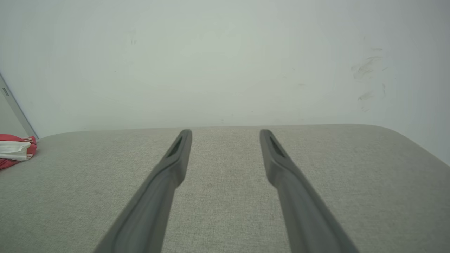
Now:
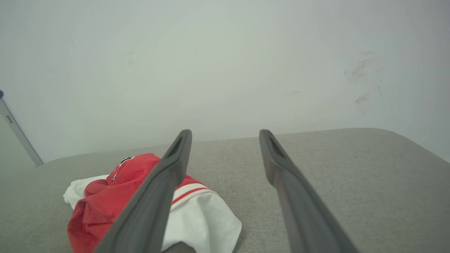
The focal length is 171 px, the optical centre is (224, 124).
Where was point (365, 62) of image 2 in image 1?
[373, 58]
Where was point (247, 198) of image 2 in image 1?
[246, 183]
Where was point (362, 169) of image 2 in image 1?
[362, 163]
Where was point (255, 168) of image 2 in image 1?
[255, 155]
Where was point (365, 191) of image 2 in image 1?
[363, 184]
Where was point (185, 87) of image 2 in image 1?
[188, 70]
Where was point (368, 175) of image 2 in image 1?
[368, 169]
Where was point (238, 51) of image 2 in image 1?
[246, 36]
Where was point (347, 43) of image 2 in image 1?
[357, 37]
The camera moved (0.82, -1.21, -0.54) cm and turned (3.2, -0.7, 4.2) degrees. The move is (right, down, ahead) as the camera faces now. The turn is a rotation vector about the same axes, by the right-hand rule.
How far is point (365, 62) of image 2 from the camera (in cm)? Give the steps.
In image 1: (373, 58)
Lens distortion: too large to triangulate
Depth by eye: about 49.4 cm
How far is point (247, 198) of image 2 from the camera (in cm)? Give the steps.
In image 1: (246, 183)
Lens distortion: small
With the camera's turn undone = (246, 183) rotated by (-3.2, 0.7, -4.2) degrees = (253, 192)
Parallax in x = 253 - 247 = 6 px, too small to triangulate
Depth by eye: about 26.6 cm
